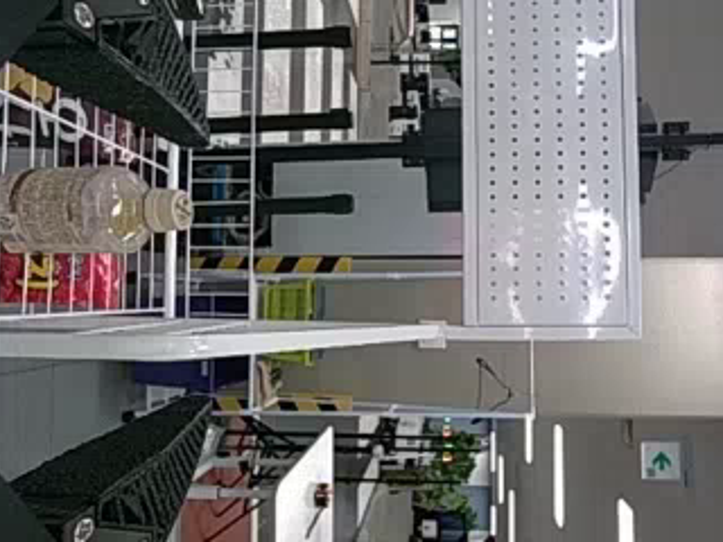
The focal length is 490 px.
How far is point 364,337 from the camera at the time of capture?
433 millimetres

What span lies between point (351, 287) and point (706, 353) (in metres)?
1.57

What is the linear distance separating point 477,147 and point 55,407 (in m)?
1.52

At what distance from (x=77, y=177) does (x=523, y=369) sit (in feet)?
6.51

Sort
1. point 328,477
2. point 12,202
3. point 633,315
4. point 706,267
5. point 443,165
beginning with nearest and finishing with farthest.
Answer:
point 12,202
point 633,315
point 443,165
point 328,477
point 706,267

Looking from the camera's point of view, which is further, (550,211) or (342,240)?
(342,240)

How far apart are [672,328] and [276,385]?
1.70 m

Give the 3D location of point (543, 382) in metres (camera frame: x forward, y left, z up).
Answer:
(2.087, -0.798, -0.491)

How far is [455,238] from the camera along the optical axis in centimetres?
222.3

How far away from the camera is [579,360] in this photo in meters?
2.07

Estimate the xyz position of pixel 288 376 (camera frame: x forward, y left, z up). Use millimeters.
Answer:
(2290, 331, -482)

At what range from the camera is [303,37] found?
1792 mm

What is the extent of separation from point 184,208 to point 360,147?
118.1cm

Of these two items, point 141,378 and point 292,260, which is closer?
point 141,378

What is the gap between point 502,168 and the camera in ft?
1.75

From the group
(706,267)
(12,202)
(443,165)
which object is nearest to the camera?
(12,202)

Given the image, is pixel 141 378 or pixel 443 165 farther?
pixel 141 378

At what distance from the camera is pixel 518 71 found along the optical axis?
0.54 m

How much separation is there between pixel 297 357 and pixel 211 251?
78.7 cm

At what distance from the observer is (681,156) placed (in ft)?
4.41

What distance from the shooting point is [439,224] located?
7.332 feet

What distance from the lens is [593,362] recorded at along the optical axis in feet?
6.74

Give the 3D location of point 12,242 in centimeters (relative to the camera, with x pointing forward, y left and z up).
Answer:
(37.1, 24.8, 2.0)
